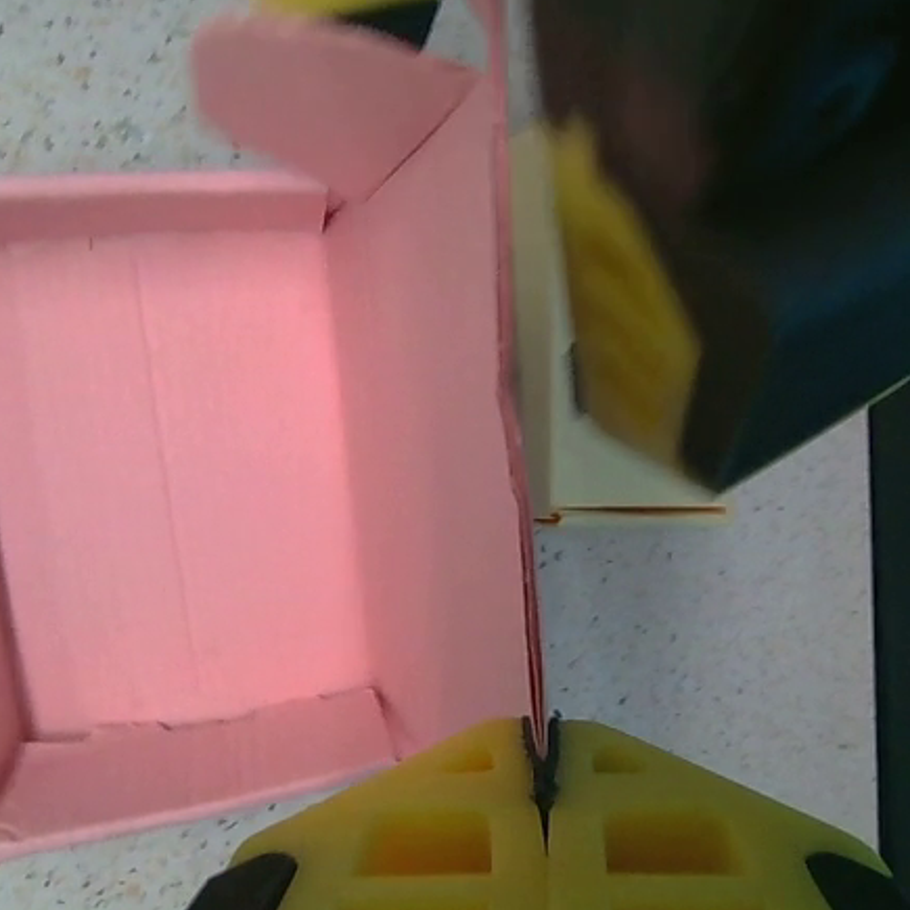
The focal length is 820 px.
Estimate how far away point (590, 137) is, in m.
0.057
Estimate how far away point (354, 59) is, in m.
0.126
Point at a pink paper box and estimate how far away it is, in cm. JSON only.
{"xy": [195, 411], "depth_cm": 23.3}
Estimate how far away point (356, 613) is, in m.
0.249
